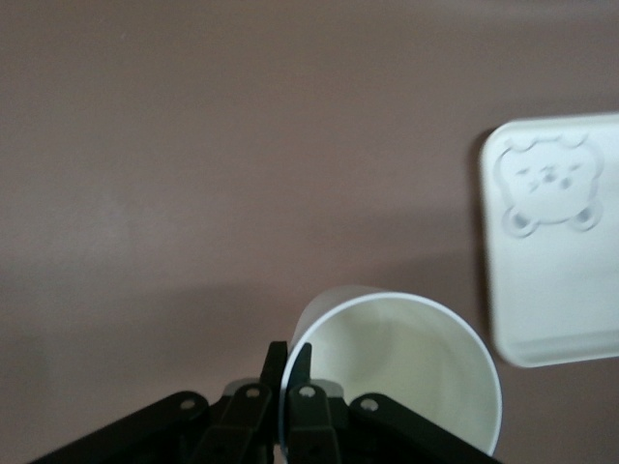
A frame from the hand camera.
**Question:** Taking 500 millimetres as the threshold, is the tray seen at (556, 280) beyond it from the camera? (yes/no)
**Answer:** No

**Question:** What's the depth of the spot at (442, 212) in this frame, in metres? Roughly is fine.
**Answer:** 0.34

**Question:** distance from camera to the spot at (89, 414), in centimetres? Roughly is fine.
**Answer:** 32

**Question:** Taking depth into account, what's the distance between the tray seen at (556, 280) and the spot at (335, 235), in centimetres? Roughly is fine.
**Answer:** 21

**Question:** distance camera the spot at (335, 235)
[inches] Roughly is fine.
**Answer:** 13

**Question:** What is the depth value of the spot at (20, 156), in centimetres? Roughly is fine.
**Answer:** 31

